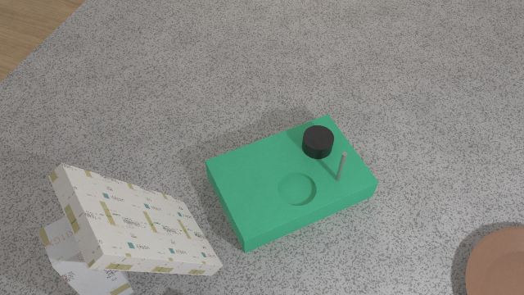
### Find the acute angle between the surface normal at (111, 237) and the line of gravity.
around 59 deg

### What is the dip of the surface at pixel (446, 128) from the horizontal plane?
around 0 deg

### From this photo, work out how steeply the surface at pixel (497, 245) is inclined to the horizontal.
around 33 deg

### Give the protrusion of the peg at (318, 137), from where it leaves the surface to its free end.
around 2.3 cm

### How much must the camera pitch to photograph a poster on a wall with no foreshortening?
around 54 deg

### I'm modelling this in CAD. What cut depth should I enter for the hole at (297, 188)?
around 0.7 cm

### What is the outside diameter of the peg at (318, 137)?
around 4.5 cm

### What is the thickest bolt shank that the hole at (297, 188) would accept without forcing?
around 5.5 cm

